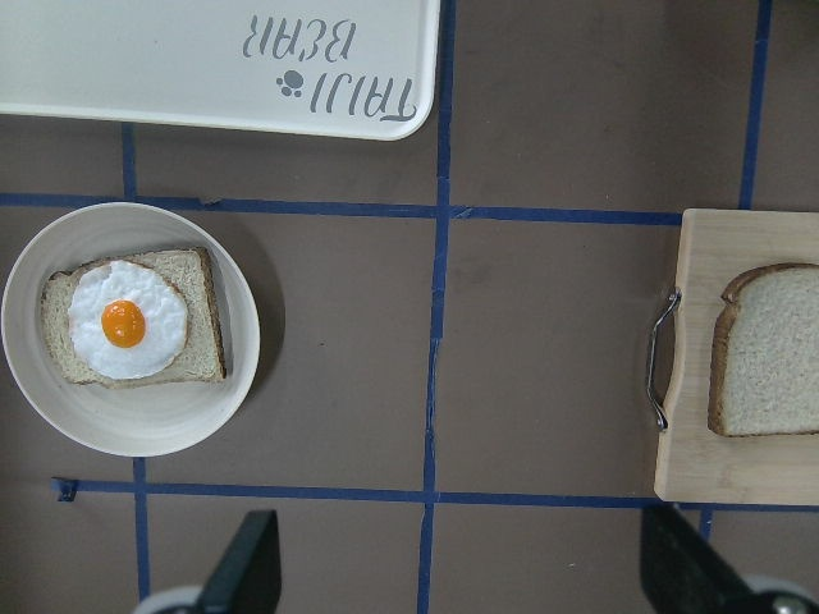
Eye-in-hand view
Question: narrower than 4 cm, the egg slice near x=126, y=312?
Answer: No

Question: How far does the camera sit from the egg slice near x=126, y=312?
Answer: About 44.8 cm.

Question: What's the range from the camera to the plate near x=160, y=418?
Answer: Looks like 48.6 cm.

